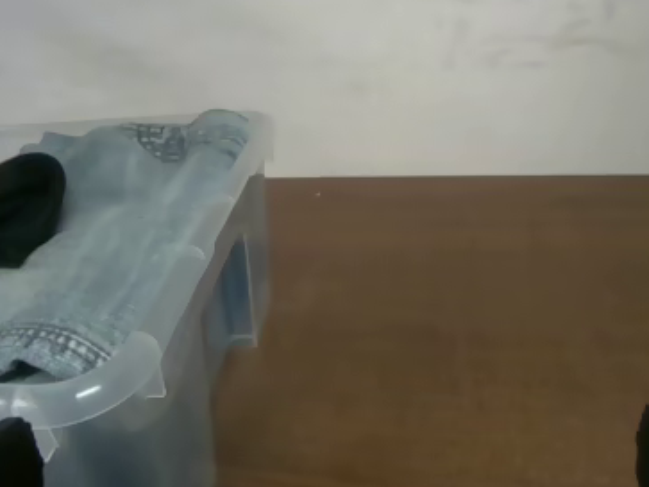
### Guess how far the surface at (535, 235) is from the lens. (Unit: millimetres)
Around 496mm.

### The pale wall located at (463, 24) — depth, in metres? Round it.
Around 0.54m.

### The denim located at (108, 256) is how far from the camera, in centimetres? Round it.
Around 26cm.

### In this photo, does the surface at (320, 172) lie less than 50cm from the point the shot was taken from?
No.

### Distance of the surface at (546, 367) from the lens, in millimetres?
Around 357mm.

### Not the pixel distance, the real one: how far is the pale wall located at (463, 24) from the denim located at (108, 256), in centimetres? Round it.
Around 42cm.

